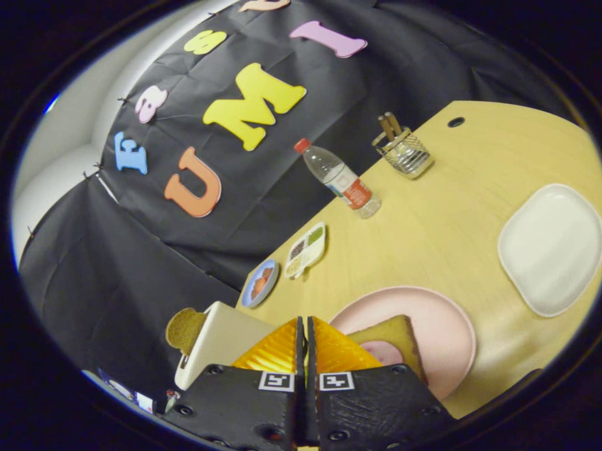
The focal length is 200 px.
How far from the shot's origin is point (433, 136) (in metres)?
0.43

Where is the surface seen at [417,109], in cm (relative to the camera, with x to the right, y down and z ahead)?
(43.6, -52.1, 55.0)

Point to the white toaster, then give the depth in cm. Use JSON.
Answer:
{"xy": [219, 342], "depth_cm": 22.5}

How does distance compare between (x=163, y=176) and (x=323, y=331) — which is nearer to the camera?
(x=323, y=331)

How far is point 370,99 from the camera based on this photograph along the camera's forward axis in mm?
566

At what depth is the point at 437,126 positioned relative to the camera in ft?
1.46

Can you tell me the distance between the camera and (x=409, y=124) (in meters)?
0.59

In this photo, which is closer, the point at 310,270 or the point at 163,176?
the point at 310,270

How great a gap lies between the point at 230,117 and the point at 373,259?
77.5 cm

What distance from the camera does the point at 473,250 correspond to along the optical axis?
172mm

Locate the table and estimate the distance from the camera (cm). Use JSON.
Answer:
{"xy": [439, 213], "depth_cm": 26.3}

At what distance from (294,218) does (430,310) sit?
716mm

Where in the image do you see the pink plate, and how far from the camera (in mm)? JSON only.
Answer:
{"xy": [446, 325], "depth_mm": 133}

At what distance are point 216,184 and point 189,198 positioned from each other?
0.18 meters

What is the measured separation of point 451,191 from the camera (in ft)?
0.88

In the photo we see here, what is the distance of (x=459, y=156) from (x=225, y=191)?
0.83 m

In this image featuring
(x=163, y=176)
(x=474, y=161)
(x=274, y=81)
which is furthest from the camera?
(x=163, y=176)

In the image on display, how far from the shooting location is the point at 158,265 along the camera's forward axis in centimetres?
80.2

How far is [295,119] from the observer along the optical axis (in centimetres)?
65.2

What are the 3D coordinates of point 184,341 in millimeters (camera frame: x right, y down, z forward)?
(-182, 200, 216)

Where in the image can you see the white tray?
[552,248]
